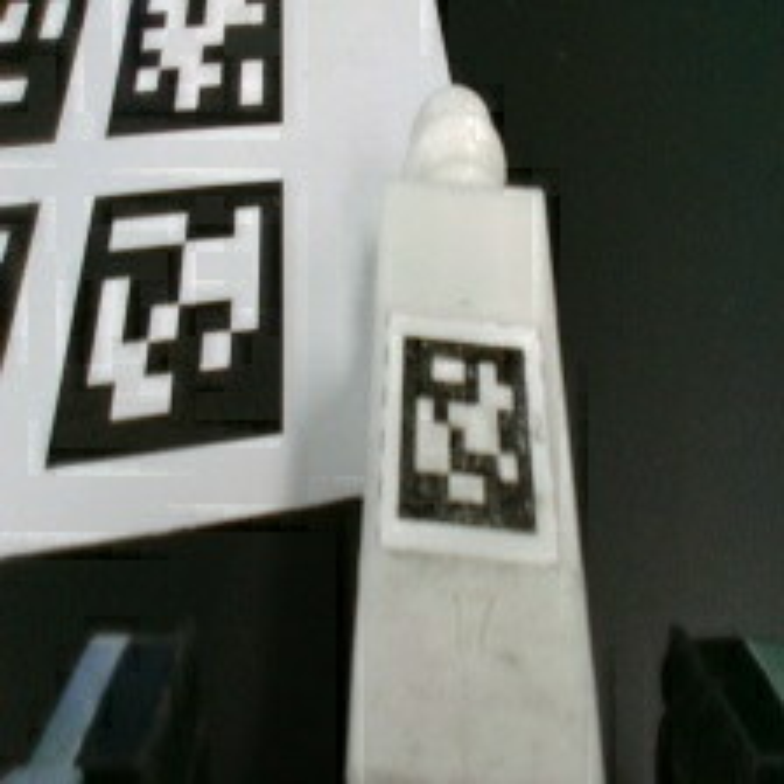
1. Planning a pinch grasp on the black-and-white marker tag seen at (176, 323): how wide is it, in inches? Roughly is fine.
about 2in
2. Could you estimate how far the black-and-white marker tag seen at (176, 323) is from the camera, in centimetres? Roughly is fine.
about 13cm
